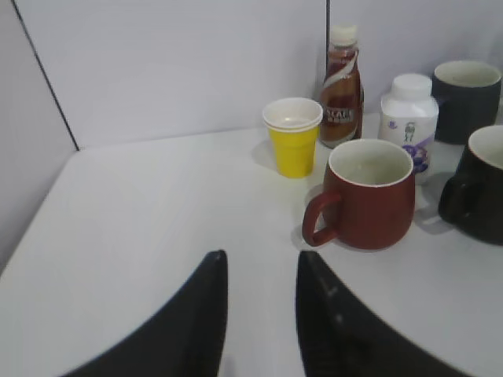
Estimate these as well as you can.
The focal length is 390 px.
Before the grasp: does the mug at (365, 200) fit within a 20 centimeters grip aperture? Yes
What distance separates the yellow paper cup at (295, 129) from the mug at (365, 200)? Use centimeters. 13.0 centimeters
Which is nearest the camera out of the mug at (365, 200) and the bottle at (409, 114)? The mug
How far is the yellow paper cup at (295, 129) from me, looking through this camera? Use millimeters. 439 millimeters
